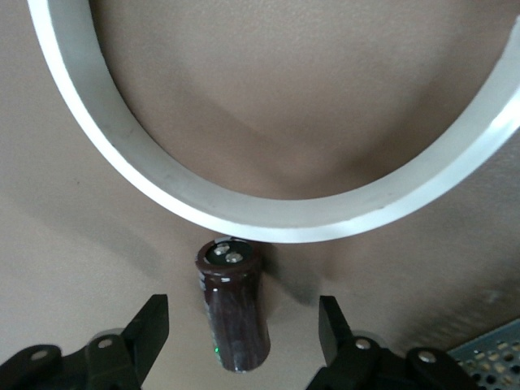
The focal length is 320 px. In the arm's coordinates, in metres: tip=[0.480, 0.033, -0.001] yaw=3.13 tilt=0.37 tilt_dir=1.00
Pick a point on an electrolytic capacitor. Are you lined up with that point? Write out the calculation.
Electrolytic capacitor: pixel (233, 302)
Where the gripper would land: (242, 317)
Offset right in the picture ≈ 0.001 m
Offset up in the picture ≈ 0.024 m
Picture right, in the arm's axes = (cos(yaw), sin(yaw)) = (cos(3.13), sin(3.13)) = (-1.000, 0.012)
Picture up, in the arm's axes = (-sin(yaw), cos(yaw)) = (-0.012, -1.000)
Move = offset right * picture right + offset up * picture up = 0.001 * (-1.000, 0.012) + 0.024 * (-0.012, -1.000) = (-0.001, -0.024) m
Goal = tip + move = (0.480, 0.033) + (-0.001, -0.024) = (0.479, 0.009) m
Distance to move = sqrt((-0.001)^2 + (-0.024)^2) = 0.024 m
Lined up (within 0.02 m)? 0.024 >= 0.02, so no
